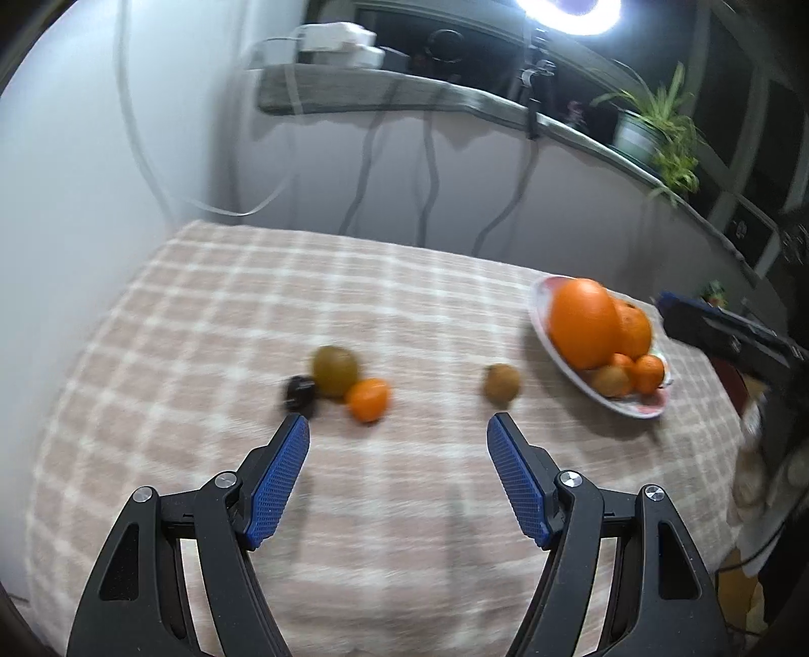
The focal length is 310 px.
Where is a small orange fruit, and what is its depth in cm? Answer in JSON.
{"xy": [369, 400], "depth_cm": 17.9}
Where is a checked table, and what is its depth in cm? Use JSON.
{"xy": [405, 531], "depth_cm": 14.0}
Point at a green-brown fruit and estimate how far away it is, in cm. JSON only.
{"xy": [335, 370], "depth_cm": 18.3}
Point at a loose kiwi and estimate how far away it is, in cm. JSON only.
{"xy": [502, 385], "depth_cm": 20.1}
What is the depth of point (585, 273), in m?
0.574
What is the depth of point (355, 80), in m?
0.325
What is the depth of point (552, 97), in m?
0.388
